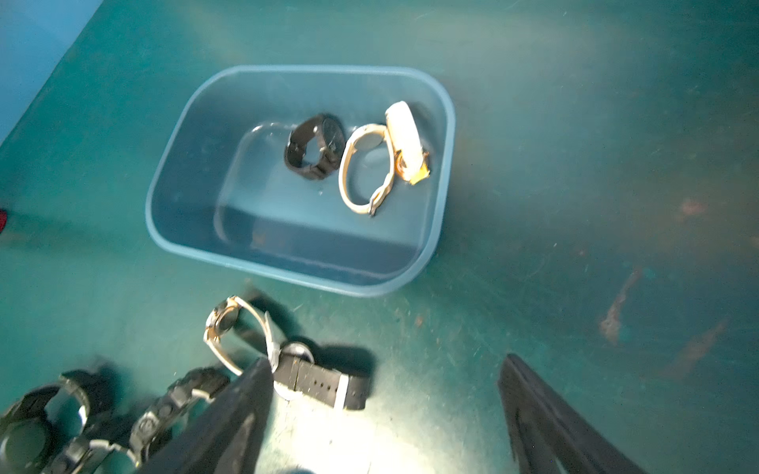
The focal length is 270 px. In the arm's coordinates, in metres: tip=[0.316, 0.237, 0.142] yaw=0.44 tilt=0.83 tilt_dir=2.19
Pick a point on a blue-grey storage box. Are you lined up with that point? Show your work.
Blue-grey storage box: pixel (233, 211)
Going straight down, the gripper lands at: (409, 355)
Gap right in the picture ≈ -0.180 m
Gap up in the picture ≈ 0.125 m
Picture right, in the arm's axes = (cos(yaw), sin(yaw)) = (cos(0.44), sin(0.44)) = (0.905, 0.426)
Picture up, in the arm's axes = (-sin(yaw), cos(yaw)) = (-0.426, 0.905)
Move = gap right · picture right + gap up · picture up = -0.180 · (0.905, 0.426) + 0.125 · (-0.426, 0.905) = (-0.216, 0.036) m
Goal = tip + move = (0.316, 0.237) + (-0.216, 0.036) = (0.100, 0.273) m
Distance to move = √((-0.216)² + 0.036²) = 0.219 m
Lined up (within 0.02 m)? 0.219 ≥ 0.02, so no
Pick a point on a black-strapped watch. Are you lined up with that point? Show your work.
Black-strapped watch: pixel (322, 127)
Going straight down, the gripper lands at: (409, 355)
Gap right in the picture ≈ -0.070 m
Gap up in the picture ≈ 0.179 m
Picture right, in the arm's axes = (cos(yaw), sin(yaw)) = (cos(0.44), sin(0.44)) = (0.905, 0.426)
Picture up, in the arm's axes = (-sin(yaw), cos(yaw)) = (-0.426, 0.905)
Move = gap right · picture right + gap up · picture up = -0.070 · (0.905, 0.426) + 0.179 · (-0.426, 0.905) = (-0.140, 0.132) m
Goal = tip + move = (0.316, 0.237) + (-0.140, 0.132) = (0.176, 0.369) m
Distance to move = √((-0.140)² + 0.132²) = 0.192 m
Lined up (within 0.02 m)? 0.192 ≥ 0.02, so no
